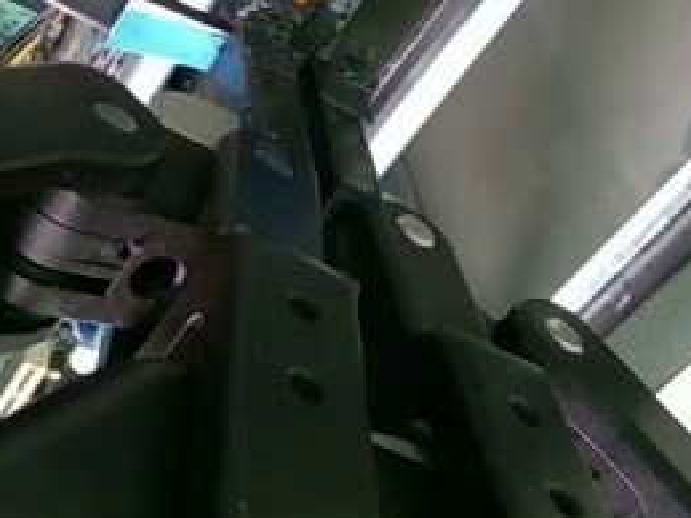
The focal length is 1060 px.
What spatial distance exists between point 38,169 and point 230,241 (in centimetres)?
1.9

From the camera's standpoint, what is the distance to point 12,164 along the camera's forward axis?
0.305 ft

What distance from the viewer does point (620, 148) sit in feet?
0.721

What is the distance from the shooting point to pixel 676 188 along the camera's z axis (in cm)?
17.5

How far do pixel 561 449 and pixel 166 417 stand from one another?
34 mm

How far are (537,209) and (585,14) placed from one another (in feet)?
0.149

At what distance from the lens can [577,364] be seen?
0.391 feet

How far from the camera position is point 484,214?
0.834 ft

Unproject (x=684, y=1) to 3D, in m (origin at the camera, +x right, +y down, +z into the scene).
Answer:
(0.066, -0.051, 0.213)

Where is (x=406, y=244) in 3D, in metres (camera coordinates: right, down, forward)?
(0.007, -0.002, 0.122)

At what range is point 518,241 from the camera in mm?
241

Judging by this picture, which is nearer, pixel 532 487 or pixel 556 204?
pixel 532 487

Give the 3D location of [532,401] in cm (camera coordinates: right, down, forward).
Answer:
(1.6, 1.2, 9.8)

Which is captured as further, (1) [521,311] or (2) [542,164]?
(2) [542,164]

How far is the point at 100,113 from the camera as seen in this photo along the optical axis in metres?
0.107

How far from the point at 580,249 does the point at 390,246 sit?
0.367 feet

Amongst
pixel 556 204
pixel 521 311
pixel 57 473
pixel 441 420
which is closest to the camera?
pixel 57 473

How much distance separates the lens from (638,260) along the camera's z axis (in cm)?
18.3

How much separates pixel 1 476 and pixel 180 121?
0.065 m

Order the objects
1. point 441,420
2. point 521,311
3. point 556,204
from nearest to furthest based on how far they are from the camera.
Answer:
point 441,420, point 521,311, point 556,204

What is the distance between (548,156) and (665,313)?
6.4 cm

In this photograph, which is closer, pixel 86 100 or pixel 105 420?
pixel 105 420

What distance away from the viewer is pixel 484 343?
4.09 inches
